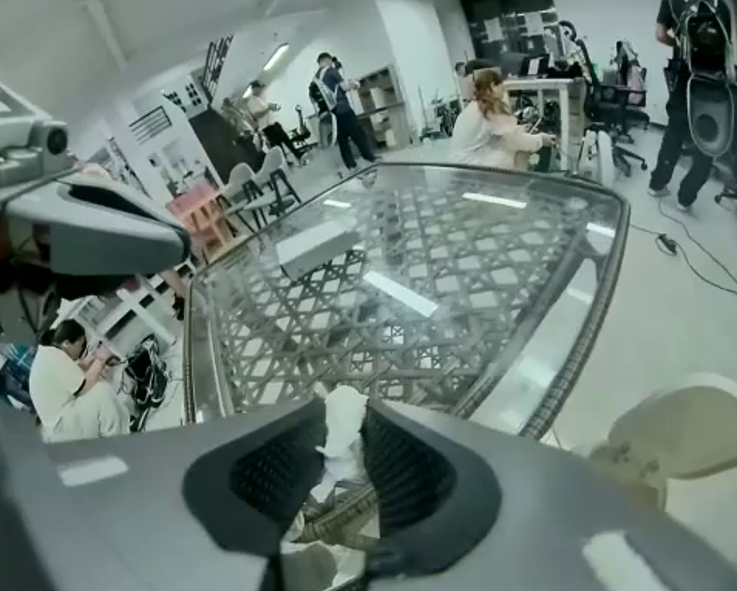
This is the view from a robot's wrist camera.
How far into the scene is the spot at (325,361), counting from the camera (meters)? 0.231
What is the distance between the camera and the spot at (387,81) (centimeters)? 275.0
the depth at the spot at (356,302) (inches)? 10.9
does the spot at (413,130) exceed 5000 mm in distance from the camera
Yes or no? No
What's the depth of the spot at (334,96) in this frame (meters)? 2.447
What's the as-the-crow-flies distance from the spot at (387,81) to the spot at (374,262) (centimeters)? 402.0
